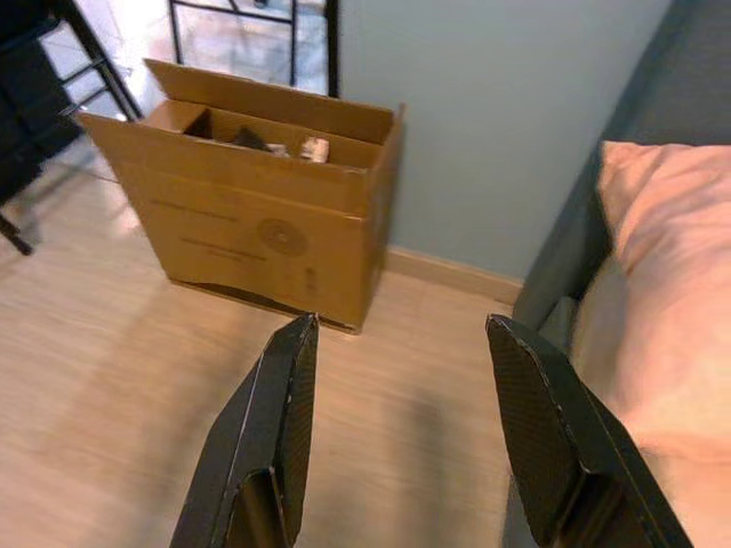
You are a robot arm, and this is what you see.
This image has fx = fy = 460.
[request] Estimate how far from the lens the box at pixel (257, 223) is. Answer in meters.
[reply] about 0.715m
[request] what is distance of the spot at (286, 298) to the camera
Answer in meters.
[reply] about 0.858m
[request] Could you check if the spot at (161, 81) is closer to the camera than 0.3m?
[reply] no
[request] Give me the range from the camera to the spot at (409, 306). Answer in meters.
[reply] about 0.930m
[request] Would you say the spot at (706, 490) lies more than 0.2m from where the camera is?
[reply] yes
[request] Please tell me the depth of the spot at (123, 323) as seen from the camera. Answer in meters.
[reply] about 0.890m
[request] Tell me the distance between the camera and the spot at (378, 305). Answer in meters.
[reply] about 0.929m
